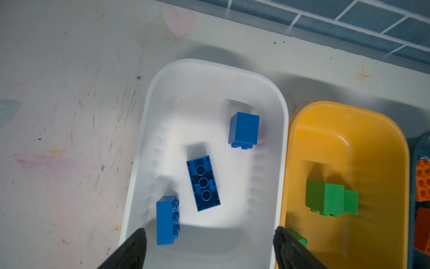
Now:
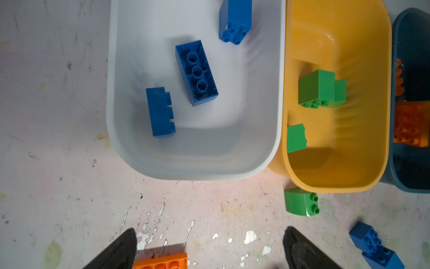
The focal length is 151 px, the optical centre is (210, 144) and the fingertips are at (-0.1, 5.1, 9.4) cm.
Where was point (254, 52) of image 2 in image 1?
[260, 160]
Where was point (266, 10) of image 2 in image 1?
[272, 126]
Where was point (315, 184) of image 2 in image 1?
out of view
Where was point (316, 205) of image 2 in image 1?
out of view
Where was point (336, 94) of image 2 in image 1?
[345, 206]
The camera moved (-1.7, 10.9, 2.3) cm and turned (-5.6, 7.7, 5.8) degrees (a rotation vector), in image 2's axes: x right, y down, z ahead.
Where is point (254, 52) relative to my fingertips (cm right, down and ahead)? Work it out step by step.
Same point in image 1: (260, 160)
Lens distortion: small, but non-square pixels can throw off triangulation
Depth ≈ 19.9 cm
Right of the camera ≈ 5.9 cm
Down from the camera ≈ -11.4 cm
From the fingertips = (right, down, depth) - fingertips = (5.9, -11.4, 19.9) - (-0.1, 5.1, 9.4) = (6.0, -16.5, 10.5) cm
If I closed now, would that point be between the fingertips? no
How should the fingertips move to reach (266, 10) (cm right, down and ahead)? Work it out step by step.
Same point in image 1: (272, 126)
Lens distortion: small
Corrected for the turn = (272, 126) rotated by (5.6, -7.7, -5.8) degrees = (248, 107)
Shift in y = 107 - 10 = 97 px
Pixels from centre = 107 - 144 = -37 px
Depth = (focal length * move down - pixels from centre * move ahead) / shift = (151 * 10.9 - (-37) * 2.3) / 97 = (1645.9 - (-85.1)) / 97 = 1731 / 97 = 17.8 cm
Right of the camera ≈ 6.7 cm
Down from the camera ≈ -14.7 cm
From the fingertips = (right, down, depth) - fingertips = (6.7, -14.7, 17.8) - (-0.1, 5.1, 9.4) = (6.8, -19.8, 8.4) cm
If I closed now, would that point be between the fingertips? no
